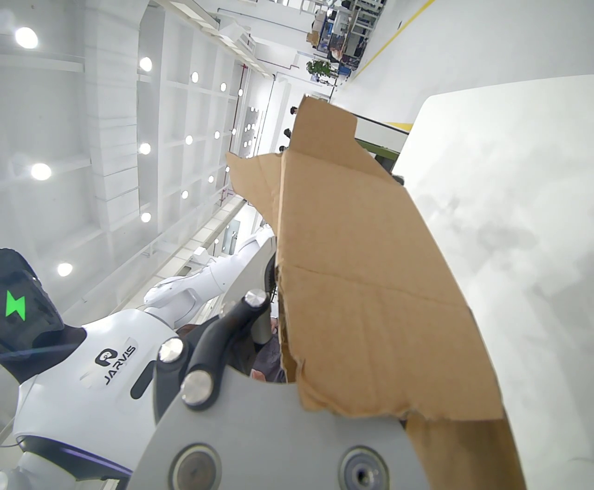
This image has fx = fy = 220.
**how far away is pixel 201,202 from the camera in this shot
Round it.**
706cm

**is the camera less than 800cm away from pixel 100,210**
yes

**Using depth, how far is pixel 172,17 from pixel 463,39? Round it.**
531cm

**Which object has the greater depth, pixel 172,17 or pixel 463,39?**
pixel 172,17

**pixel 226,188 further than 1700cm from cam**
no

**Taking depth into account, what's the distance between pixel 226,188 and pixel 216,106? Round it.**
259cm

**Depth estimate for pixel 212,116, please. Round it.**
643cm

